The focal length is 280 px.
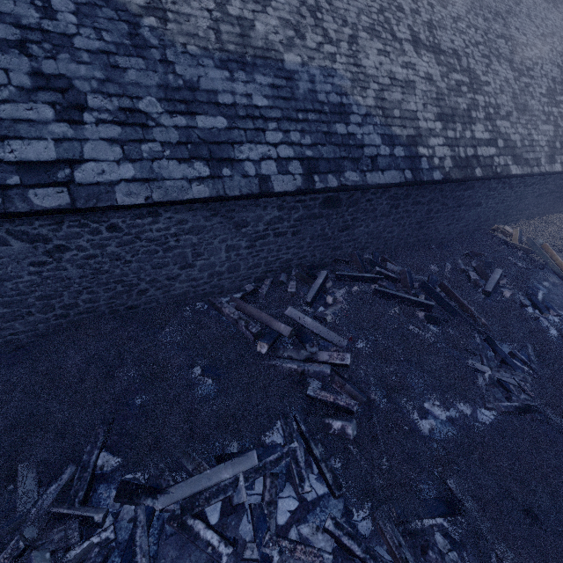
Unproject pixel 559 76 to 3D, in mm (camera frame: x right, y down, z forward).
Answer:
(12093, -8912, 12266)

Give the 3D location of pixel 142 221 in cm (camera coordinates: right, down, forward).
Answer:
(-235, -102, 475)

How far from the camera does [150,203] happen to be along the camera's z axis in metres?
4.45

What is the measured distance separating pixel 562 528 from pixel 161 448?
6415mm

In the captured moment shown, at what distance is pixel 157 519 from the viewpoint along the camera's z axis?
12.4 ft

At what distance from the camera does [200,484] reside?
13.1ft

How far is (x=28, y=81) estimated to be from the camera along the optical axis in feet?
12.7

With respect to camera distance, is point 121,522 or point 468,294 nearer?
point 121,522

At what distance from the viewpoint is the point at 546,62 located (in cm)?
1193

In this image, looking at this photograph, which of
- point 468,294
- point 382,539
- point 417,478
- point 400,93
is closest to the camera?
point 382,539

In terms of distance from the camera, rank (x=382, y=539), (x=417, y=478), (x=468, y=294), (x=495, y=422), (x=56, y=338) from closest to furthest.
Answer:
(x=382, y=539), (x=417, y=478), (x=56, y=338), (x=495, y=422), (x=468, y=294)

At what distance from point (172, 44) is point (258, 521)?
7.52 m

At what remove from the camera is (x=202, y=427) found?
4508 mm

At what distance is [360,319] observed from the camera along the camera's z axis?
22.2ft

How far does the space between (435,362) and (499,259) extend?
20.3ft

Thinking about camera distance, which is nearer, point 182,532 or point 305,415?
point 182,532

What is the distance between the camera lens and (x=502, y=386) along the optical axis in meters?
6.31

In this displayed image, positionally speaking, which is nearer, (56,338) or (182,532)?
(182,532)

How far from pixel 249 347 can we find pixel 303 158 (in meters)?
4.04

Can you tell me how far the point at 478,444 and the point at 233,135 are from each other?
717 cm

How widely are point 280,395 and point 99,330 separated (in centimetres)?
362

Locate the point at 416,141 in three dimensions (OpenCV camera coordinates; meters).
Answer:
(3.56, -3.70, 7.43)

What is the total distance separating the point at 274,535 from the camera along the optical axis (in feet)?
12.2
